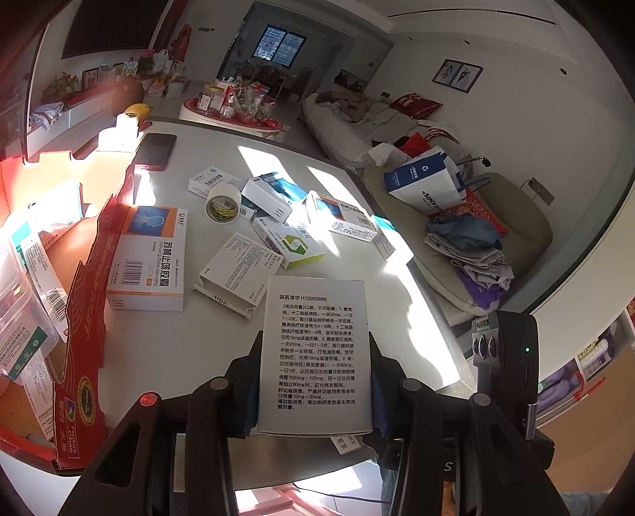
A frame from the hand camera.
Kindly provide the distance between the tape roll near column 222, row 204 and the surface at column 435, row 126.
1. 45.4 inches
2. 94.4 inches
2

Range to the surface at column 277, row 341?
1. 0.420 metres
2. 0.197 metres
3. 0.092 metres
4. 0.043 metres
3

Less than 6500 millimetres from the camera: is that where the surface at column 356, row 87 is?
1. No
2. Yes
2

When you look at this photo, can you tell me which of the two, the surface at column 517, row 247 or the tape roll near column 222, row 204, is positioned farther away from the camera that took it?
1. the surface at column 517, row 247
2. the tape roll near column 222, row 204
1

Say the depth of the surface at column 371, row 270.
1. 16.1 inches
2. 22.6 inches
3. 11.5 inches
1

